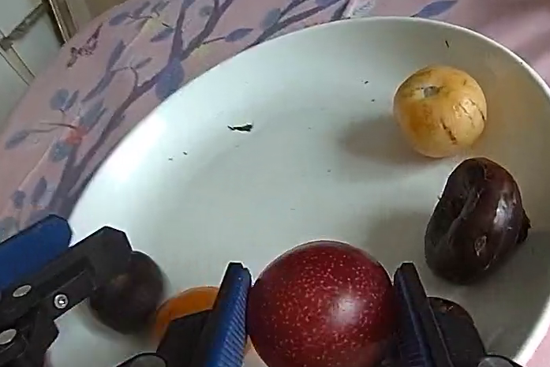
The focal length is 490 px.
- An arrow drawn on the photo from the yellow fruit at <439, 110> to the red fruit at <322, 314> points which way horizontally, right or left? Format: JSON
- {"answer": "left"}
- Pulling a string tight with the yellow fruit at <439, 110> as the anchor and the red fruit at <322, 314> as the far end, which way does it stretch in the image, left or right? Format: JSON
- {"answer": "left"}
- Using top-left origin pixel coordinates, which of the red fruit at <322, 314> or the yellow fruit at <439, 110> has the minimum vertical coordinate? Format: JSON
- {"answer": "the yellow fruit"}
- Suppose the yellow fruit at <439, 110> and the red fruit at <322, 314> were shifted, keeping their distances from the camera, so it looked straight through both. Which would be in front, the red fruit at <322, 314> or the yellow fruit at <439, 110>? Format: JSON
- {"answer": "the red fruit"}
